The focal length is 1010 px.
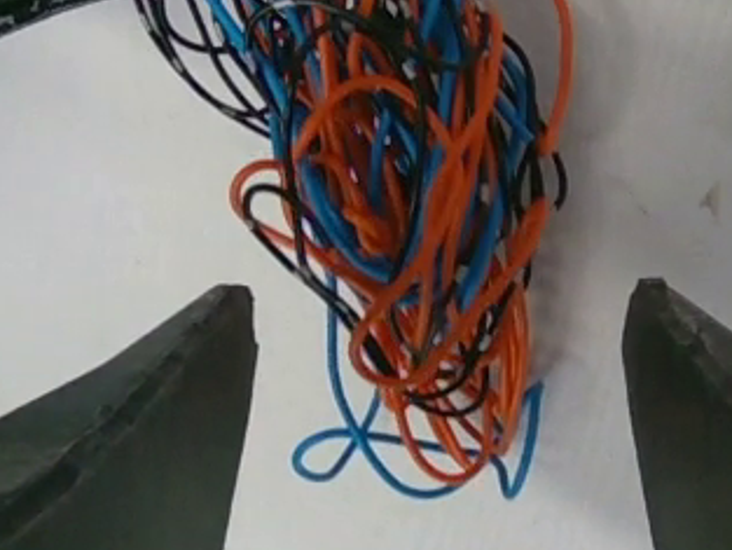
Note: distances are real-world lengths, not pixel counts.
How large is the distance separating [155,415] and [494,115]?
9.3cm

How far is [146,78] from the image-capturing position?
0.268 metres

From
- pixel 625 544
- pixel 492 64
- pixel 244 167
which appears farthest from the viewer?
pixel 244 167

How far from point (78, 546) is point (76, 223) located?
0.228 meters

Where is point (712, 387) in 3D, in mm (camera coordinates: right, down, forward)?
(35, 11, 100)

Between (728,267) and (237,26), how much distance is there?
3.82 inches

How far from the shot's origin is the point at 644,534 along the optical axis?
0.197 m

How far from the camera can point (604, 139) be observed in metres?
0.187

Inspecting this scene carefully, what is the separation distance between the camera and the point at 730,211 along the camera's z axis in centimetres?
17.4

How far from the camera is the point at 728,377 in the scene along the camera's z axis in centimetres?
10.2

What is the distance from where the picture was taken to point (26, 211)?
314mm

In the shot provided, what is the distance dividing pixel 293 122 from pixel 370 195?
0.060 feet

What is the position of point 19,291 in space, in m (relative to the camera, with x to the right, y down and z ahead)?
(-0.106, 0.004, 0.323)

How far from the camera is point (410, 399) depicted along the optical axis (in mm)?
196

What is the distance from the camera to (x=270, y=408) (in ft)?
0.850

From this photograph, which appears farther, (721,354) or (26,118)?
(26,118)

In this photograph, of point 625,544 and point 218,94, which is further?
point 218,94

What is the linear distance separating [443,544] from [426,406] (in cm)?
4.9

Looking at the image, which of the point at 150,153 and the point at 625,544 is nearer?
the point at 625,544

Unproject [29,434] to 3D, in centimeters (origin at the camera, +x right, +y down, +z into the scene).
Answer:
(-3.0, 1.4, 9.4)

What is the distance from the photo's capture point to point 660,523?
0.410ft

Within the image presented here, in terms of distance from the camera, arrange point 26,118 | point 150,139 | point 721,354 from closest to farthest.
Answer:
point 721,354
point 150,139
point 26,118

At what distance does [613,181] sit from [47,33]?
0.181m
